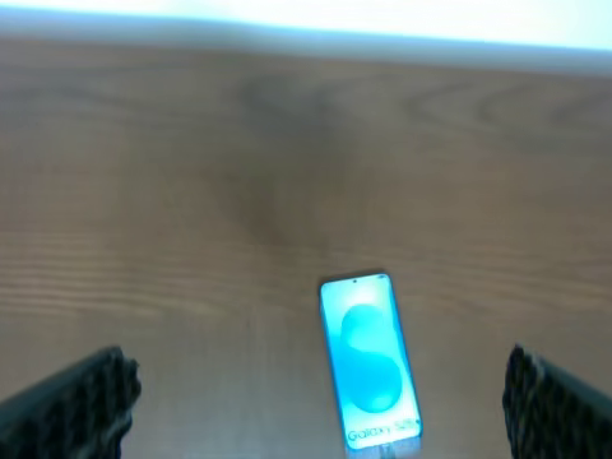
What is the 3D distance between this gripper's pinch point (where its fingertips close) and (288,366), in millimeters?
315

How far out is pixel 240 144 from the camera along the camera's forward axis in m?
0.459

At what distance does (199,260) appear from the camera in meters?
0.418

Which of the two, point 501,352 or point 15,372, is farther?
point 501,352

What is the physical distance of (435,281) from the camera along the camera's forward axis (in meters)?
0.430

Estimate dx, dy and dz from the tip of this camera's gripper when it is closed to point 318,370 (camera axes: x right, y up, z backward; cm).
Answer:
(0.8, -10.1, -30.0)

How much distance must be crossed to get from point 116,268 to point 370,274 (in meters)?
0.251

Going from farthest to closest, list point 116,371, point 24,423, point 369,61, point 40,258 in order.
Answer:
point 369,61 → point 40,258 → point 116,371 → point 24,423

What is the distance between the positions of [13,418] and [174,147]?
1.359 feet

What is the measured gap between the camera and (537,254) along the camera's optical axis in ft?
1.468

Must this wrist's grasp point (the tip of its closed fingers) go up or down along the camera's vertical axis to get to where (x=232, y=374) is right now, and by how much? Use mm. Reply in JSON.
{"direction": "down", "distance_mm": 101}

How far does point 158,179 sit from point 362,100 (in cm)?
24.7

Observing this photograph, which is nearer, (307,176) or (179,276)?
(179,276)

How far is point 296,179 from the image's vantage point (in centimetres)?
45.2

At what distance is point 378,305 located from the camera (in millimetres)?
408

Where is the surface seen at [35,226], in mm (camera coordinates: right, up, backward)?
(-266, 3, -416)

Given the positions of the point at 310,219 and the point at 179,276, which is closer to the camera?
the point at 179,276

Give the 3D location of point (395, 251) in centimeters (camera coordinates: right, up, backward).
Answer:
(9.6, -2.4, -43.6)

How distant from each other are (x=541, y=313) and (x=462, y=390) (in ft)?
0.403

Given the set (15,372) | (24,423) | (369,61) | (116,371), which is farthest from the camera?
(369,61)

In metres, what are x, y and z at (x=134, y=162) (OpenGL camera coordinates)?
(-0.180, 0.071, -0.443)

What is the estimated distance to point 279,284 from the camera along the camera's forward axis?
41.6 cm

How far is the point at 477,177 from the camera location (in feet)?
1.543

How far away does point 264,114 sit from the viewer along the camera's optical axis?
1.550 ft

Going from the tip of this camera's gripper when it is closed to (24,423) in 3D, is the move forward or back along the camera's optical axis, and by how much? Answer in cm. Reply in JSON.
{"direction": "back", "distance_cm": 2.7}

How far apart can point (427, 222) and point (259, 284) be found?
0.634ft

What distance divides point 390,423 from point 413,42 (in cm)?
44.5
